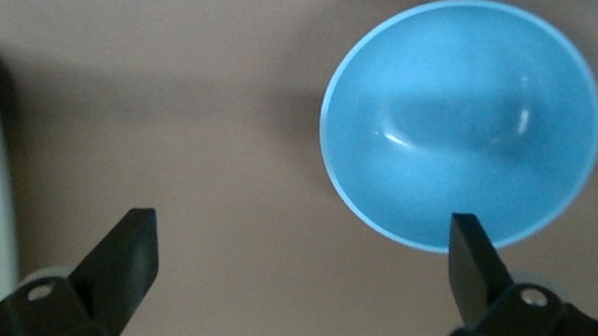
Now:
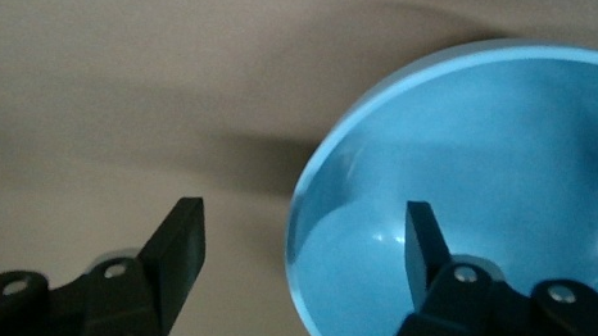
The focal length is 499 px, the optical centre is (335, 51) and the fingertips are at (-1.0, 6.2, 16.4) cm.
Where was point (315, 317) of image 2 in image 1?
[347, 192]
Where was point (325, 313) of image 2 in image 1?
[354, 189]
